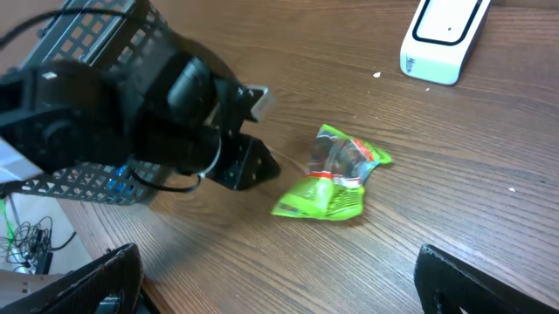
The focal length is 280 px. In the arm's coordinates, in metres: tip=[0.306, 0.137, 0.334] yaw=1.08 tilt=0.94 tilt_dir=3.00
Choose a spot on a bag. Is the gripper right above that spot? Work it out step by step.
Bag: at (336, 178)
Spot straight below the gripper: (385, 279)
Error right in the picture ≈ -0.044 m
Error up in the picture ≈ 0.138 m
Picture right, in the arm's axes = (cos(yaw), sin(yaw)) = (cos(1.08), sin(1.08)) = (0.471, 0.882)
Picture up, in the arm's axes = (-sin(yaw), cos(yaw)) = (-0.882, 0.471)
Move = error right · picture right + error up · picture up = -0.044 · (0.471, 0.882) + 0.138 · (-0.882, 0.471) = (-0.142, 0.026) m
Target = tip + move = (0.306, 0.137) + (-0.142, 0.026) = (0.164, 0.163) m
Length of the move = √((-0.142)² + 0.026²) = 0.144 m
Lined up (within 0.02 m)? 0.144 ≥ 0.02, so no
